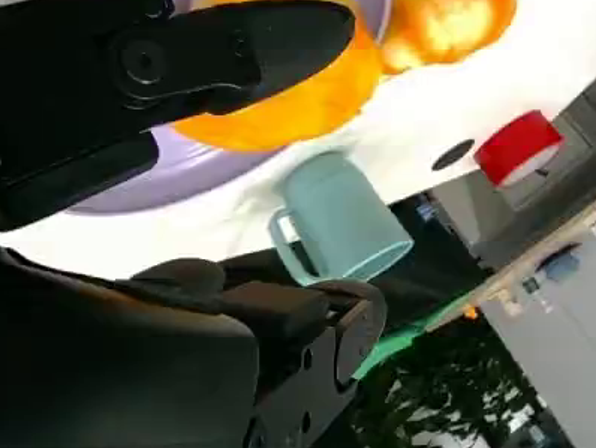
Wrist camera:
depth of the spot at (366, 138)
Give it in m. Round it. Around 0.49m.
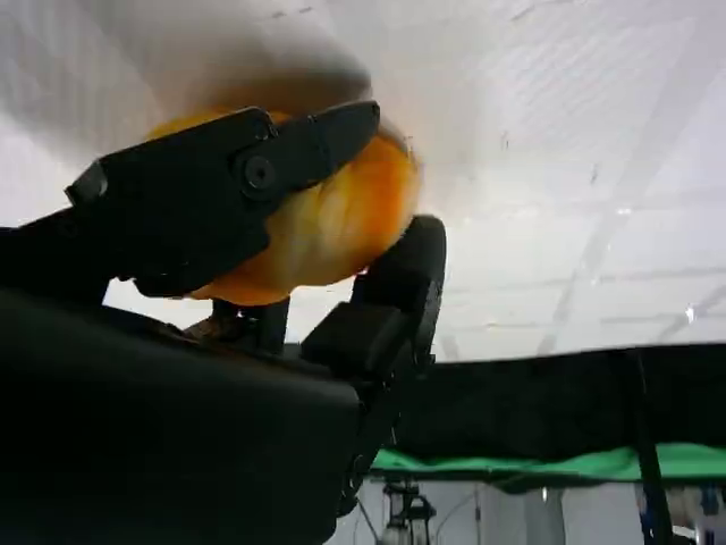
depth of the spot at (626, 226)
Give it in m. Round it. Around 0.20m.
